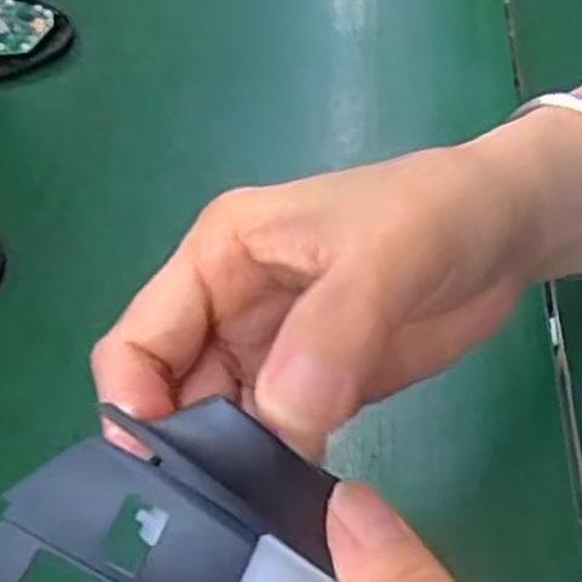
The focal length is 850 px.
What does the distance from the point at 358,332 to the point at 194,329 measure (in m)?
0.05

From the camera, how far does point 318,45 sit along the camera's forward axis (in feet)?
1.56

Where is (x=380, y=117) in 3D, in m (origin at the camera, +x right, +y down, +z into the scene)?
(0.045, -0.086, 0.437)

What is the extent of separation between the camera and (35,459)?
338 millimetres

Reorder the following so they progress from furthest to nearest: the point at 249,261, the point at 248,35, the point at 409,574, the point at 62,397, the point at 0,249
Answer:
the point at 248,35
the point at 0,249
the point at 62,397
the point at 249,261
the point at 409,574

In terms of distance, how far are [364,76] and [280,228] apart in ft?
0.91

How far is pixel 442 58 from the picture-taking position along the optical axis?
1.568 ft

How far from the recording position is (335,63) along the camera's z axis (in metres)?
0.47

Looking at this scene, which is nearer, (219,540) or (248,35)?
(219,540)

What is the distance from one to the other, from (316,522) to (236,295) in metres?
0.06

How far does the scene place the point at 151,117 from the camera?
45.1 cm

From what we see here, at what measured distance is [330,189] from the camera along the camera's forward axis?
0.691 feet

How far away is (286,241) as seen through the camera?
201 millimetres

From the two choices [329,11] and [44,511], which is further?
[329,11]

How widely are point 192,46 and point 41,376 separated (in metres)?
0.21

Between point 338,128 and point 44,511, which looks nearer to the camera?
point 44,511

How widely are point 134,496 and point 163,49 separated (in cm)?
36.5

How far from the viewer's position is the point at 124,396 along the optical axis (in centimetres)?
19.0

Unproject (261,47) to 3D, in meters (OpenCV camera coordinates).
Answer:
(-0.015, -0.131, 0.485)

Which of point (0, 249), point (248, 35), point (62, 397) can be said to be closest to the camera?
point (62, 397)

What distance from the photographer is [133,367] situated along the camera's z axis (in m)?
0.19

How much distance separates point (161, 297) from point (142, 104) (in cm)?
28.0

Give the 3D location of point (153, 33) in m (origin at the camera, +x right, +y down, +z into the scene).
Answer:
(-0.074, -0.140, 0.491)
